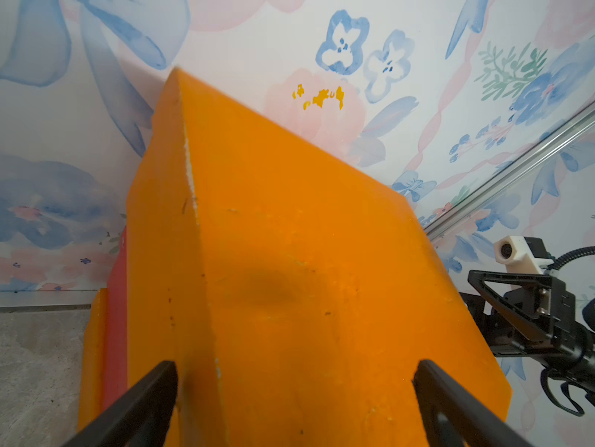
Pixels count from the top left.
The spot at <67, 38> from the spot at <401, 408>, distance? Use centimeters.
Just about 32.6 cm.

Estimate how far from the lens the spot at <348, 101> is. Use centimeters.
Maybe 31.9 cm.

what is distance between the spot at <9, 143> and the spot at <348, 101>
Use centimeters.
Around 34.3 cm, point to point.

Estimate the true distance between the spot at <72, 98> and the spot at <288, 211>. Use centimeters.
Close to 22.1 cm.

How far is the spot at <288, 211> from me, looking through this camera? Use centimeters.
I'd say 15.1 cm.

Let me know the depth of the spot at <414, 60>. Use centimeters.
It's roughly 30.7 cm from the lens.

